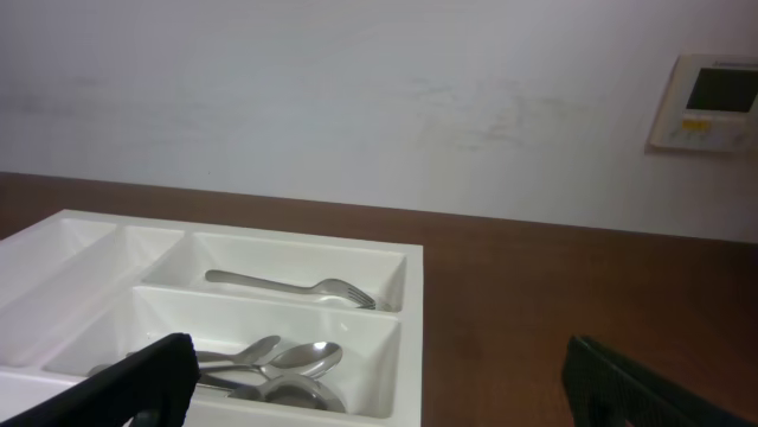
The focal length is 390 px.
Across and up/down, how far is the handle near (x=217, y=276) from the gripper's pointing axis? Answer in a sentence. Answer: It's 7.0 in to the left and 6.7 in down in the gripper's frame.
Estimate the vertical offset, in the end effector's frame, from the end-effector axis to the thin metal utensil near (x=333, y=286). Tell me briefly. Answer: You'd move 6.8 in down.
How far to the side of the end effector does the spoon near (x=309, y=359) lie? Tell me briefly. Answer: About 2.1 in to the left, I think.
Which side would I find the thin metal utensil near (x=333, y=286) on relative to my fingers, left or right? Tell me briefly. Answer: Left!
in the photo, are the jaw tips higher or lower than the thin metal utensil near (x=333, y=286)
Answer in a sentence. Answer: The jaw tips are lower in the photo.
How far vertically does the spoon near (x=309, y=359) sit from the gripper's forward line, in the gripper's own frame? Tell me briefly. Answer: Move 6.6 in down.
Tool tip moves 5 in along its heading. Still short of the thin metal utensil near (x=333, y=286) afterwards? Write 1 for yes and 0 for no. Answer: 1
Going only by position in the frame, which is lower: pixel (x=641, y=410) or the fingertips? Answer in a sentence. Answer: In the frame, pixel (x=641, y=410) appears lower than the fingertips.
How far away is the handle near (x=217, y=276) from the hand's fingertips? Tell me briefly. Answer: 14.8 in, roughly.
